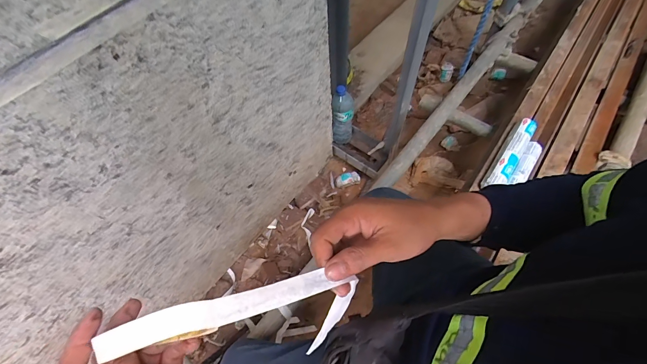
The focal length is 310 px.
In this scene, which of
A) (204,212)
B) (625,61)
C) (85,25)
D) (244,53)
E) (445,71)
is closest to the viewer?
(85,25)

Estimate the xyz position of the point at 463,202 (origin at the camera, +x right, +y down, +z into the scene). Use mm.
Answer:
(140, 21, 316)

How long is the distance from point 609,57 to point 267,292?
55.94 inches

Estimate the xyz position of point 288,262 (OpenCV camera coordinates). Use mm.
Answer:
(-129, 293, 1137)

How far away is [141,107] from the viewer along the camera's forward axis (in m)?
0.475

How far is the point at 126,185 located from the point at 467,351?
21.47 inches

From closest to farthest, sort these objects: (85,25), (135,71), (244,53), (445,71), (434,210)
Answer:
(434,210) < (85,25) < (135,71) < (244,53) < (445,71)

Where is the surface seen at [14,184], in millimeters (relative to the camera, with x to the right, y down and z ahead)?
(-391, 4, 393)

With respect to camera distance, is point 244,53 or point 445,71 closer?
point 244,53

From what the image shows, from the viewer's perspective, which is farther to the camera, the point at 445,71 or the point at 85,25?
the point at 445,71

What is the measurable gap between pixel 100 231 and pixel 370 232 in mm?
499

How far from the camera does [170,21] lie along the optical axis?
43.8 cm

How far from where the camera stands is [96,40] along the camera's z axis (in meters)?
0.380

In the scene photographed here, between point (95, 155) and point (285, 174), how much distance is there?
58.0 centimetres

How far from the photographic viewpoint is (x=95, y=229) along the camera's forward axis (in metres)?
0.528

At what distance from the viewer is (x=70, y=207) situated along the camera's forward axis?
471 mm

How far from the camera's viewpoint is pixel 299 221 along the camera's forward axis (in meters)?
1.140

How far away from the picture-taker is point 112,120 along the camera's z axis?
1.471 feet

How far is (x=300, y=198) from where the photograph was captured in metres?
1.177

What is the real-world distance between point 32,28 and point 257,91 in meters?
0.381

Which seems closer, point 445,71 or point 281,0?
point 281,0

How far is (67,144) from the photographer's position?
1.371 ft

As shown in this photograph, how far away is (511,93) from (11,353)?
1.782m
